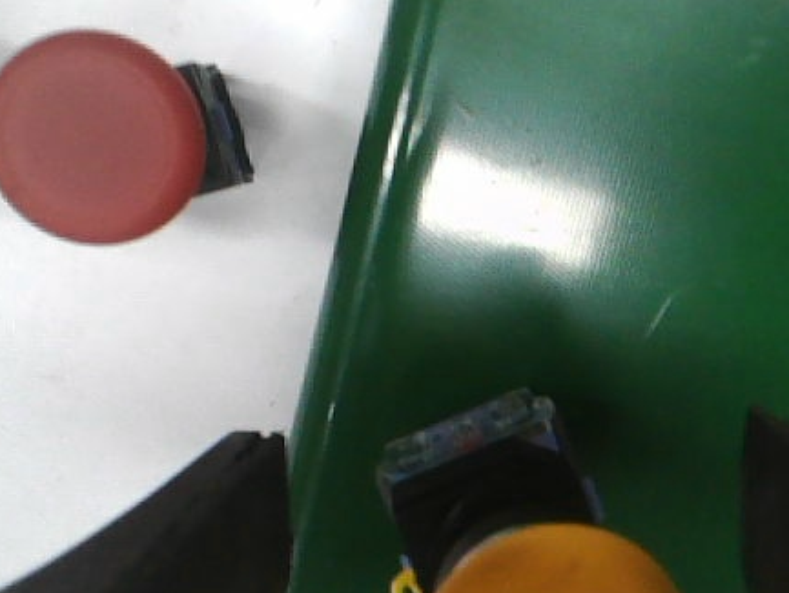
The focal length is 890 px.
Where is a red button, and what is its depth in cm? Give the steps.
Position in the image: (93, 128)
Opposite edges: (93, 31), (93, 241)
Size in pixels = 241 - 31 = 210 px
True size ≈ 3.8 cm
Distance from the camera = focal length * true size / size in pixels = 890 * 3.8 / 210 = 16.1 cm
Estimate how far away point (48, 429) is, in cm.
24.2
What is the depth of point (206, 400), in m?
0.247
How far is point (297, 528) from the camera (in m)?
0.186
